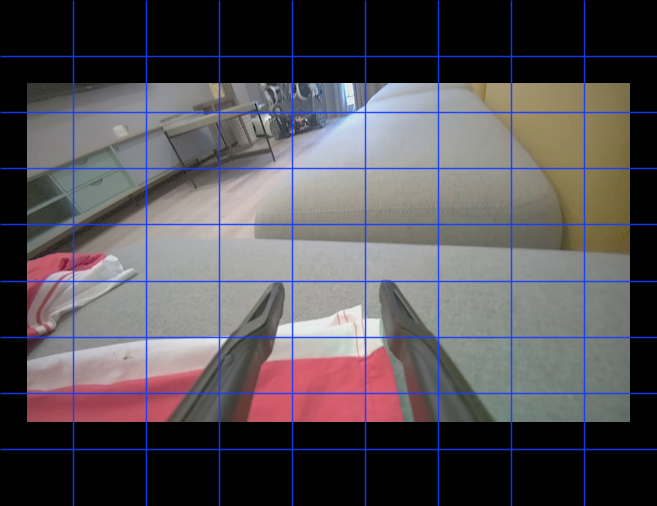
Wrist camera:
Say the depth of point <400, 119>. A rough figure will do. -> about 75 cm
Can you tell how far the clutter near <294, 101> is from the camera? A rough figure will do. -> about 300 cm
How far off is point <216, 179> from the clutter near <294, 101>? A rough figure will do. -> about 155 cm
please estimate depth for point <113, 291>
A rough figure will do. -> about 29 cm
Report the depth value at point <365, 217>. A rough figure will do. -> about 42 cm
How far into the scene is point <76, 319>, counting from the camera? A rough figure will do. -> about 26 cm
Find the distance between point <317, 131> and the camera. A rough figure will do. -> about 290 cm
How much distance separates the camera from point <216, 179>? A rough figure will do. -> about 217 cm
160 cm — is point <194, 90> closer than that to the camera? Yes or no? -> no
